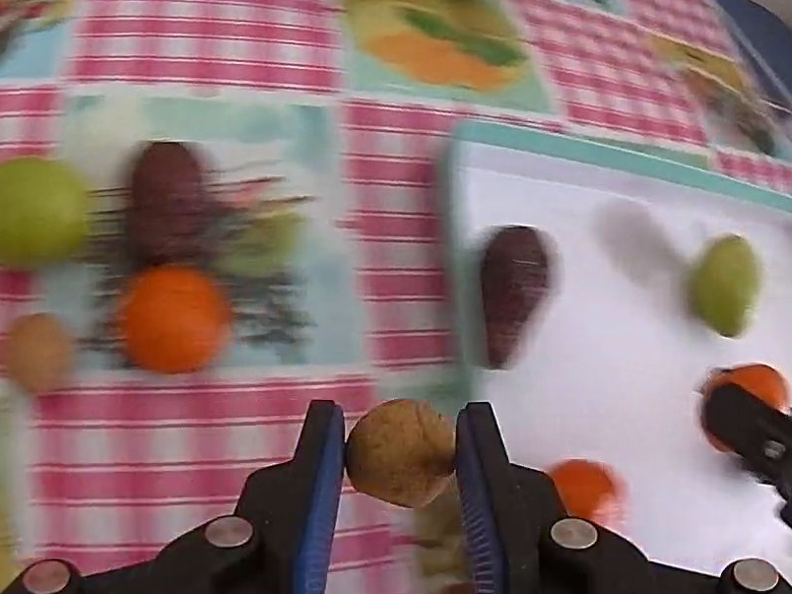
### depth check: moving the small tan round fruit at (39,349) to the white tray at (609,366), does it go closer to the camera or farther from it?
farther

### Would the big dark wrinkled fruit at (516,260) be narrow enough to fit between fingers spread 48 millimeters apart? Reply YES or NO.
YES

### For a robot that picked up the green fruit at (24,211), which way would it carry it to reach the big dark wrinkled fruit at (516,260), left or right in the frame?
right

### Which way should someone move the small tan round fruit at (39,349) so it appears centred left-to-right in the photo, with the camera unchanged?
right

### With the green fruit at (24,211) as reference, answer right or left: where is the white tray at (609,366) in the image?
right

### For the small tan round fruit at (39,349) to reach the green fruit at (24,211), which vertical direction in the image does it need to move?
up

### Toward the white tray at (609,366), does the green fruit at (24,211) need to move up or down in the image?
down

